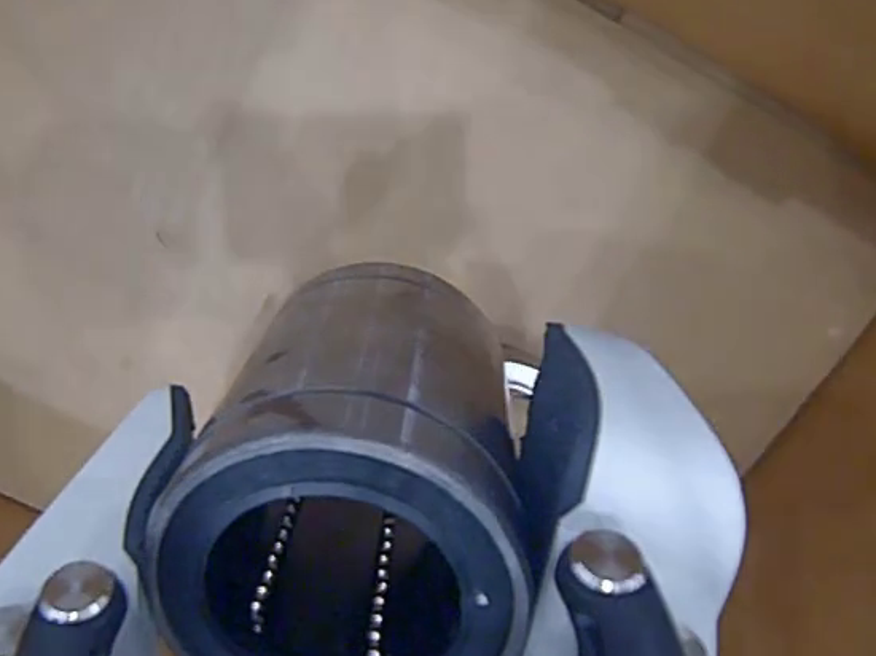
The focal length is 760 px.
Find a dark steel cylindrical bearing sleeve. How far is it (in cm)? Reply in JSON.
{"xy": [348, 363], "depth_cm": 11.0}
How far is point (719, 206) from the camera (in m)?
0.208
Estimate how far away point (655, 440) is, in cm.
9.2
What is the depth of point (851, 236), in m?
0.209
